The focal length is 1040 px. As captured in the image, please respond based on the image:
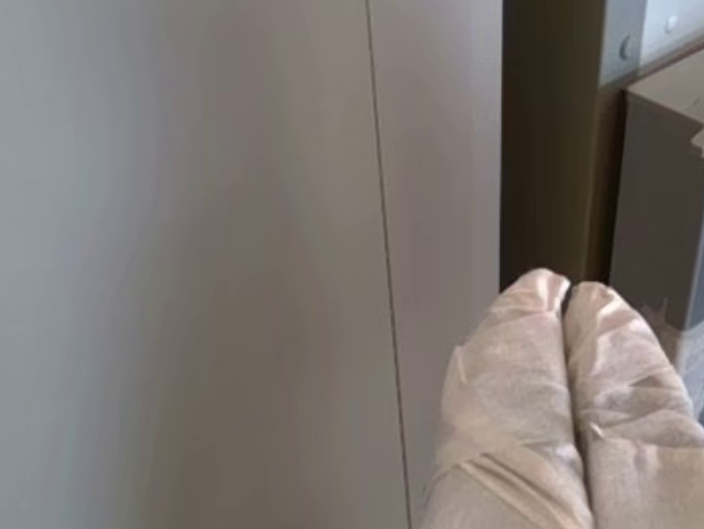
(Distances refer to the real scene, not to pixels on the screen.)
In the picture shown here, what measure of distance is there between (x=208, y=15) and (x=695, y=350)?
28.5 cm

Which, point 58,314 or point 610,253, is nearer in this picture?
point 58,314

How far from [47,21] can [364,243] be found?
6.50 inches

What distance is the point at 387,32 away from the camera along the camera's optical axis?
38.8 cm

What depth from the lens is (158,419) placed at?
0.408m

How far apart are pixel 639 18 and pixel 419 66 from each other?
112 mm

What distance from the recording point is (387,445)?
0.516m

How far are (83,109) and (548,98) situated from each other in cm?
22.3

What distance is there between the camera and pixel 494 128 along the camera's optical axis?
45.2cm

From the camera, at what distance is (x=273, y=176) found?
38.7 centimetres

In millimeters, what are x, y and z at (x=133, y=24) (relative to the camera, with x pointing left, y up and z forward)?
(64, 69, 325)

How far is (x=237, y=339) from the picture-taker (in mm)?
415

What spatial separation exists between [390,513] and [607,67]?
10.11 inches

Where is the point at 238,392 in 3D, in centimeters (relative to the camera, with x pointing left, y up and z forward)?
(4.6, -5.3, 42.9)

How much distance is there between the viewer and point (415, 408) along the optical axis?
0.517 m

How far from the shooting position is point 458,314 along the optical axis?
0.501 m

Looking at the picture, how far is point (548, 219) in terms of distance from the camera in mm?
506

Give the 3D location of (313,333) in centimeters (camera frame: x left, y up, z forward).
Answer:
(1.6, -3.0, 44.2)

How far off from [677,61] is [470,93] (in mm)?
116
